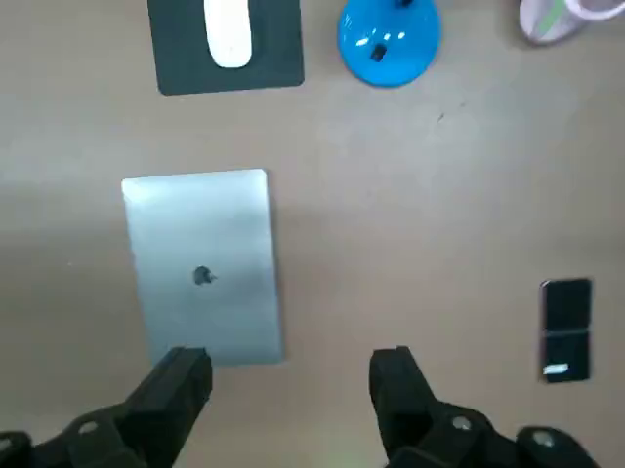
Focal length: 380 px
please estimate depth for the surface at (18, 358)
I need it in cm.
60.7cm.
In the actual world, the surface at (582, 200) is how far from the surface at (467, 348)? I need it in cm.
27.9cm.
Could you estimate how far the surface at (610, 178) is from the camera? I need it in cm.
54.3cm.
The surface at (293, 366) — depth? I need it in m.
0.601m.
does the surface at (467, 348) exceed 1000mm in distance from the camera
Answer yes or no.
No.
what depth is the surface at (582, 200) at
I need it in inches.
21.6in.
